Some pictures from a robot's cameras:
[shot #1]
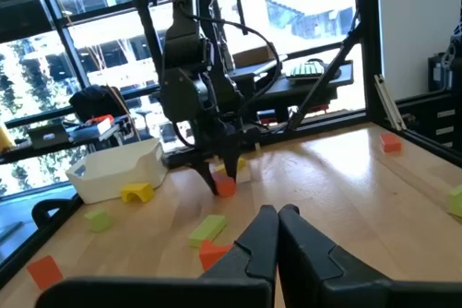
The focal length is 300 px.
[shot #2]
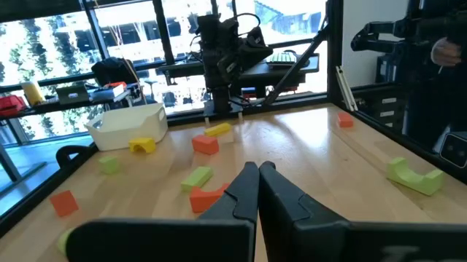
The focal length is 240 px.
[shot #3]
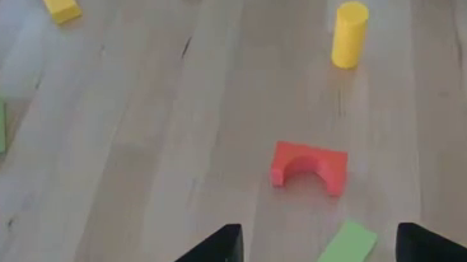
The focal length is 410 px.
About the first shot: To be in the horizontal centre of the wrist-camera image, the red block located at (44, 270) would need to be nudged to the right.
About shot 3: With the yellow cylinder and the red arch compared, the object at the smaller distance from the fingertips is the red arch.
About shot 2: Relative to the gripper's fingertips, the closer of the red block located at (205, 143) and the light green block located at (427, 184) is the light green block.
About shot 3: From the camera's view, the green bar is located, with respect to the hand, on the right.
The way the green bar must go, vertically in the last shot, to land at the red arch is up.
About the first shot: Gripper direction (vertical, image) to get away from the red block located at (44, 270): up.
